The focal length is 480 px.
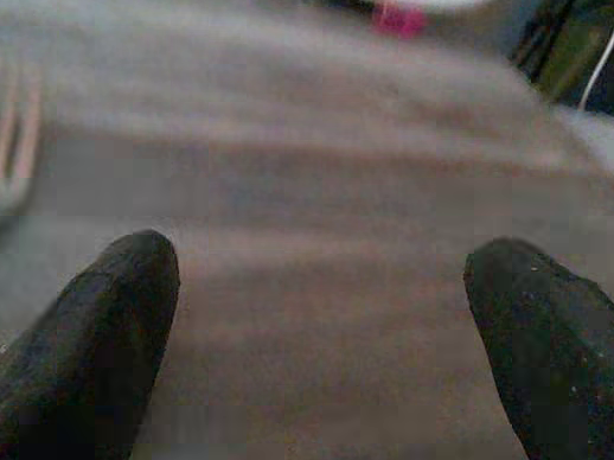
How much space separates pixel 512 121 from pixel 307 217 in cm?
16.0

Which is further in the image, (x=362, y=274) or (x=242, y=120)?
(x=242, y=120)

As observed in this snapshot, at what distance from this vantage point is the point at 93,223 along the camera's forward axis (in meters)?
0.119

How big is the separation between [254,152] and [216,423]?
95 millimetres

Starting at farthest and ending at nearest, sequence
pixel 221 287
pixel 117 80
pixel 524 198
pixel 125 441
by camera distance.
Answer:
pixel 524 198 > pixel 117 80 > pixel 221 287 > pixel 125 441

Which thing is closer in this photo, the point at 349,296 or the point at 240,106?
the point at 349,296

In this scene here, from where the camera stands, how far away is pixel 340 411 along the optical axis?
0.340 feet

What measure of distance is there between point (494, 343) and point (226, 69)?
156mm

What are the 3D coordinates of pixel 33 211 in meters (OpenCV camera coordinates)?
(-0.068, -0.005, 0.115)

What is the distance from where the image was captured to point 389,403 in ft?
0.357

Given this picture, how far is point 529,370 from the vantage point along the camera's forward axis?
7.9 cm

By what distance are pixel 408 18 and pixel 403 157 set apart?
160mm

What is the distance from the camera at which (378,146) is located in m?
0.193

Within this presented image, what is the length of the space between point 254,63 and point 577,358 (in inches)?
7.14

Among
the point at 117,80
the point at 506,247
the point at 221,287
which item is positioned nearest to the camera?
the point at 506,247

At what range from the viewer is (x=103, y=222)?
12.1 cm

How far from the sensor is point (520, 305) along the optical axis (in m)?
0.081

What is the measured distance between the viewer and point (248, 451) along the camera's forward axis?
0.303 feet

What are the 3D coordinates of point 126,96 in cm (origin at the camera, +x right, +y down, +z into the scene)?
(-6.3, -4.6, 16.2)

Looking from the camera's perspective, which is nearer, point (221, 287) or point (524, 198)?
point (221, 287)

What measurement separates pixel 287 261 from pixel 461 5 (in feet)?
0.876

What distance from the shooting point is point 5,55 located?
0.159 meters

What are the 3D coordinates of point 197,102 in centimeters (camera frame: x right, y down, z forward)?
(-4.0, -4.7, 17.3)
